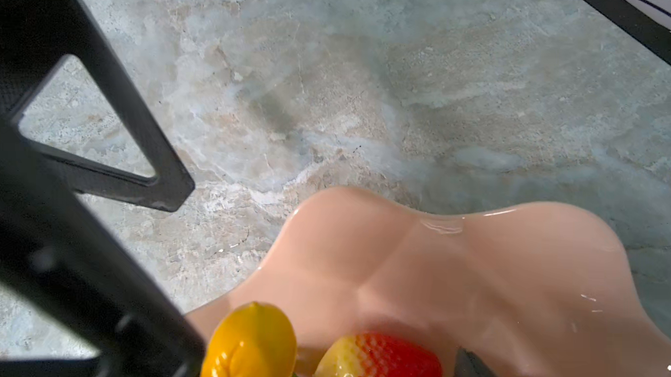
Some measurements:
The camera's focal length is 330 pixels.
Input: Can you tell me whether moving the gripper 3 cm forward would bring its fingertips beyond the fruit bowl @ (509, 283)?
Output: nope
Input: Is the fruit bowl @ (509, 283) to the left of the parallel jaws?
Output: nope
